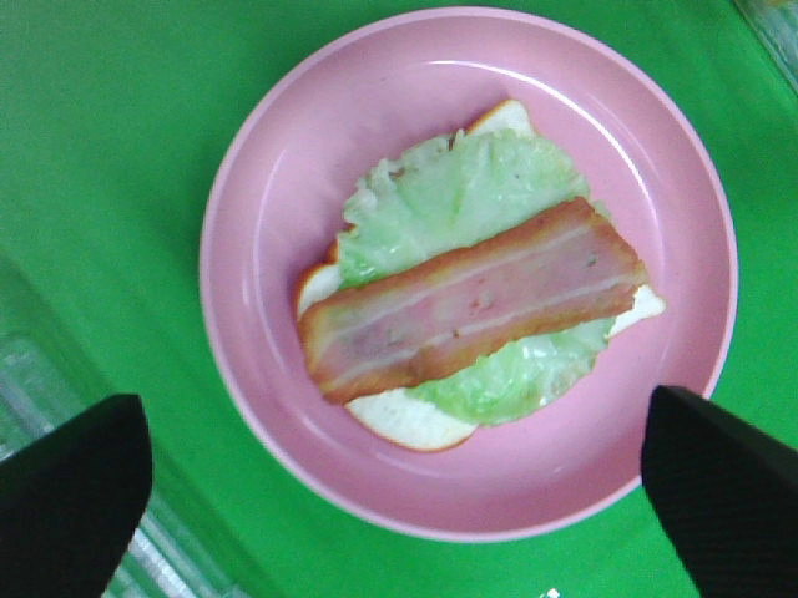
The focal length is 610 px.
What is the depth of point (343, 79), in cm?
23.9
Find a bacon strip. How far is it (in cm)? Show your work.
Pixel: (561, 270)
Opposite edges: (306, 361), (628, 244)
Size in pixels = sqrt((628 - 306)**2 + (361 - 244)**2) = 343 px
Real size ~ 13.2 cm
Depth = focal length * real size / size in pixels = 610 * 13.2 / 343 = 23.5 cm
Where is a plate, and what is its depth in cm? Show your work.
Pixel: (408, 77)
Opposite edges: (302, 480), (630, 64)
Size in pixels = sqrt((630 - 302)**2 + (480 - 64)**2) = 530 px
Real size ~ 20.1 cm
Depth = focal length * real size / size in pixels = 610 * 20.1 / 530 = 23.1 cm
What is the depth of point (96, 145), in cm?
25.0
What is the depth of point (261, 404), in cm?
23.5
